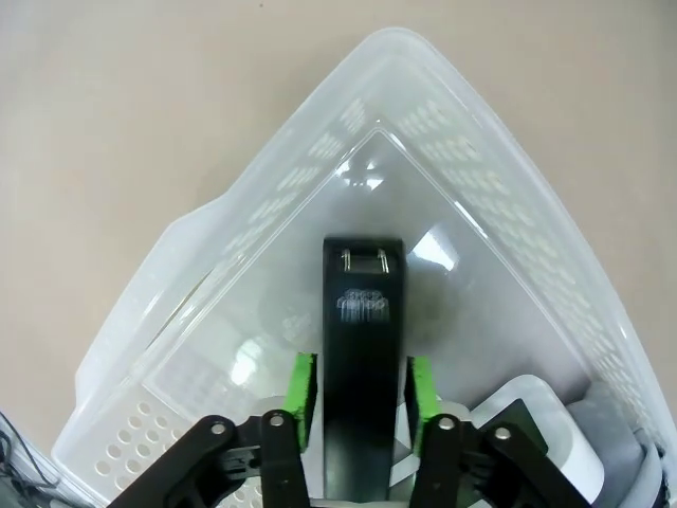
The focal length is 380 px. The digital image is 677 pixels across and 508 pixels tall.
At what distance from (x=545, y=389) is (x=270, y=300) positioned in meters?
0.137

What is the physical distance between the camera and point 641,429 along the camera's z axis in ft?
0.411

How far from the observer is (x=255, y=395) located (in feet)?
0.631

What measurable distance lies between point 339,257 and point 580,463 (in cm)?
13.1

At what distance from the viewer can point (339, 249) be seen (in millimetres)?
127

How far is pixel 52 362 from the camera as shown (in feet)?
0.648

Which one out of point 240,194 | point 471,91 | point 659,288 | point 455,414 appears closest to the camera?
point 240,194

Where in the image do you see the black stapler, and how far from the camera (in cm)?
(362, 307), 12.4 cm

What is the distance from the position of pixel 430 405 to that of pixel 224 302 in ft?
0.358

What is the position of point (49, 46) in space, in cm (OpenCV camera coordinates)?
(-15.9, -11.8, 14.0)

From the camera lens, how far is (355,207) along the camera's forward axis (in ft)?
0.531

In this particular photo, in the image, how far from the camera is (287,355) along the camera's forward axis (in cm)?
18.4

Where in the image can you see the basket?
(518,212)

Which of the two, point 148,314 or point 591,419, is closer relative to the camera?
point 148,314

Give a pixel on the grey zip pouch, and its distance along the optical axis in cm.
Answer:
[619, 429], 13.9 cm

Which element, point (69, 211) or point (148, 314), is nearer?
point (148, 314)

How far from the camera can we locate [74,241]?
0.172 meters

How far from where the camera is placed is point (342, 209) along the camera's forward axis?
162 millimetres

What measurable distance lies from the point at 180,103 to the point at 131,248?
7.5cm

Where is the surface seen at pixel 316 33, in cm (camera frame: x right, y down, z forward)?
(-0.9, -9.6, 14.1)
